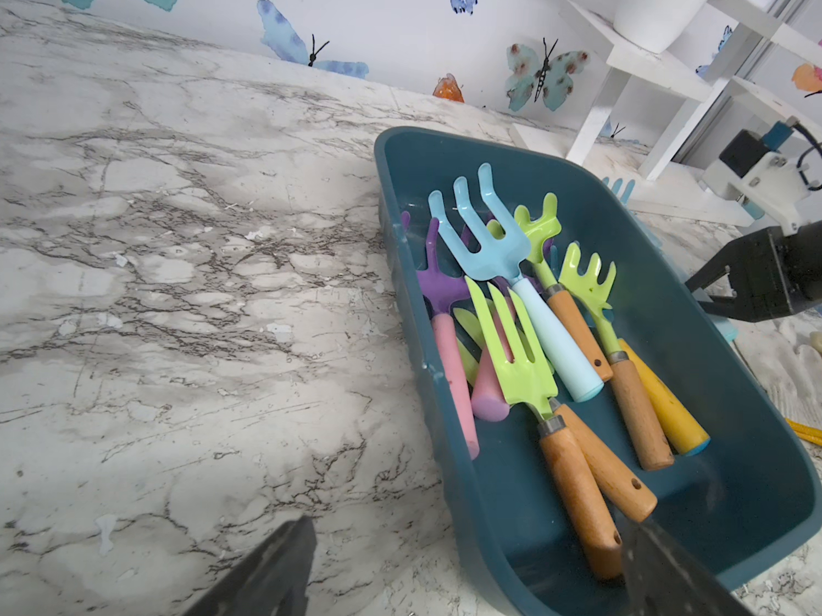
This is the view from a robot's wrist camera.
Ignoring left-right and up-down, how far ahead of the fingers along the tool axis is the wooden handle at pixel column 577, row 486? I need it in mm. Use a full sentence. -> Along where the gripper points, the separation between its tips and the wooden handle at pixel column 577, row 486 is 87mm.
Ignoring left-right and up-down, how far ahead of the fingers along the tool axis is the light blue hand rake at pixel column 496, row 262? I need it in mm. Use a full sentence. -> Along where the gripper points, the separation between its tips and the light blue hand rake at pixel column 496, row 262 is 240mm.
From the wrist camera, does the wooden handle at pixel column 577, row 486 show up left or right of the gripper? Use a full sentence. -> In the photo, the wooden handle at pixel column 577, row 486 is found to the right of the gripper.
Would lining up on the light blue hand rake at pixel column 496, row 262 mean heading right? -> Yes
